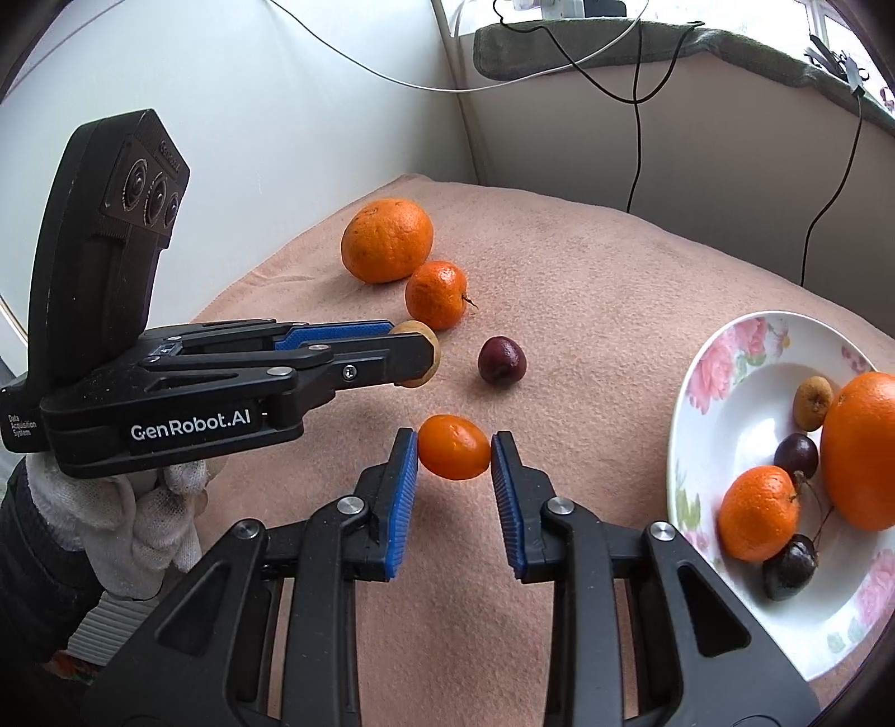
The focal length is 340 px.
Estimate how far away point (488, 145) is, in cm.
45.1
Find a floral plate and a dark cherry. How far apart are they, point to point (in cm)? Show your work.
Floral plate: at (728, 403), depth ~ 11.5 cm
Dark cherry: at (502, 361), depth ~ 16.5 cm
Offset across the image ~ 10.0 cm
Depth offset = 16.5 - 11.5 = 5.0 cm
Distance = sqrt(offset across the image**2 + depth offset**2) = sqrt(10.0**2 + 5.0**2) = 11.2 cm
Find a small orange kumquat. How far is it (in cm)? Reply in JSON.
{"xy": [453, 446], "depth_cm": 11.6}
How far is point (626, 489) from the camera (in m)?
0.12
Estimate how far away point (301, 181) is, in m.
0.32
